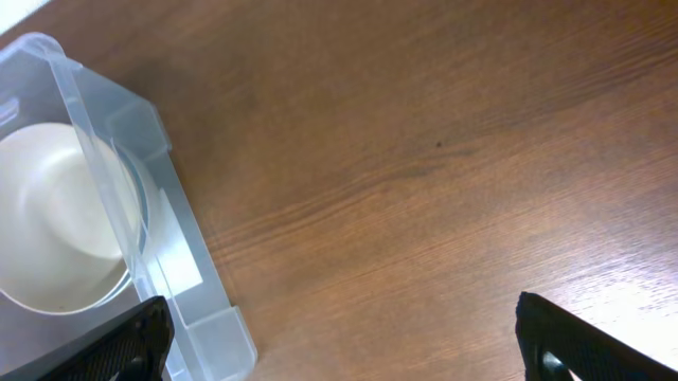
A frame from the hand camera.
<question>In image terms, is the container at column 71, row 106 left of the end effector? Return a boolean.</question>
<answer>True</answer>
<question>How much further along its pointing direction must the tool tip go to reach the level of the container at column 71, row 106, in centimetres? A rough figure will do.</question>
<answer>I'd say 22 cm.</answer>
